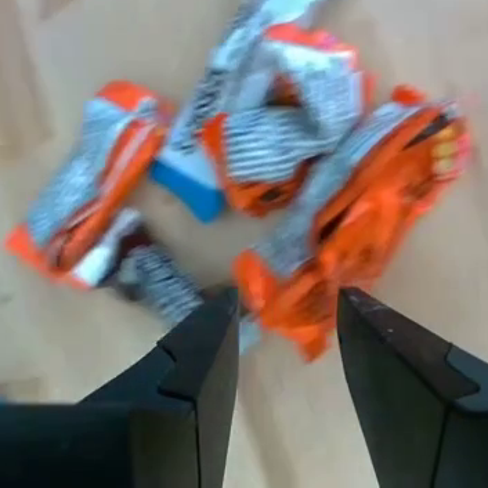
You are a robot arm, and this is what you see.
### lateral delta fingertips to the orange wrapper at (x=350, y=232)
Right: 1.5 cm

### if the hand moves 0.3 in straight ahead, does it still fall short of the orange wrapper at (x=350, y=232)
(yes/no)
Yes

